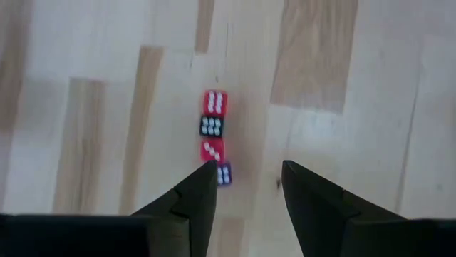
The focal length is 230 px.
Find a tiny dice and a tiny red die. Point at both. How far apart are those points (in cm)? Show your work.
Tiny dice: pixel (216, 96), depth: about 13.6 cm
Tiny red die: pixel (212, 145), depth: about 13.7 cm
Gap in the image plane: about 2.9 cm
Depth gap = 13.7 - 13.6 = 0.1 cm
Distance = sqrt(gap in the image plane^2 + depth gap^2) = sqrt(2.9^2 + 0.1^2) = 2.9 cm
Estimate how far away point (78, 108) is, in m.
0.152
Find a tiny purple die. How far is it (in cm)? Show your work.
Position in the image: (224, 168)
Opposite edges: (224, 163), (224, 185)
Span in pixels = 185 - 163 = 22 px
Physical span: about 1.3 cm
Distance from the camera = focal length * physical span / span in pixels = 230 * 1.3 / 22 = 13.6 cm
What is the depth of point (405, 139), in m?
0.145
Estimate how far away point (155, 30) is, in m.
0.150
